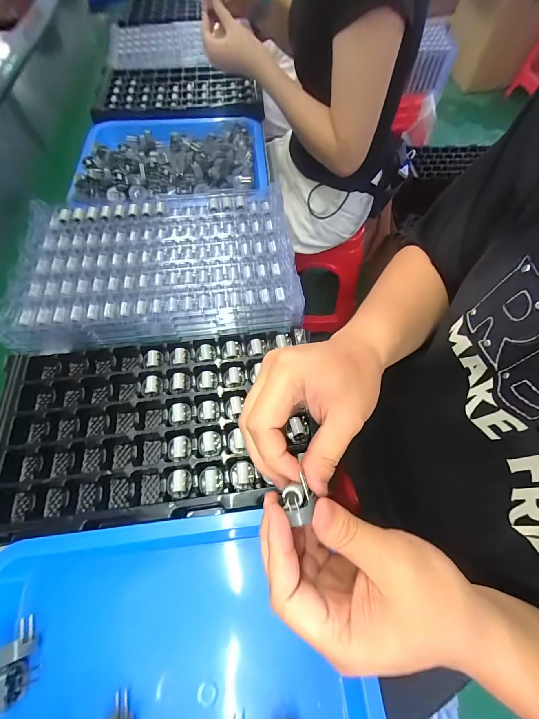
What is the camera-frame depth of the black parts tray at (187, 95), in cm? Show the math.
Edge pixels: (99, 98), (262, 96)
Real size across the view ≈ 35.6 cm
Apparent size = √((262 − 99)² + (98 − 96)²) = 163 px
Focal length ≈ 310 px
Distance = focal length × real size / apparent size = 310 × 35.6 / 163 = 67.7 cm
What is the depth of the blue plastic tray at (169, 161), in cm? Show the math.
Edge pixels: (77, 166), (264, 148)
Real size across the view ≈ 33.3 cm
Apparent size = √((264 − 77)² + (166 − 148)²) = 188 px
Distance = focal length × real size / apparent size = 310 × 33.3 / 188 = 54.9 cm
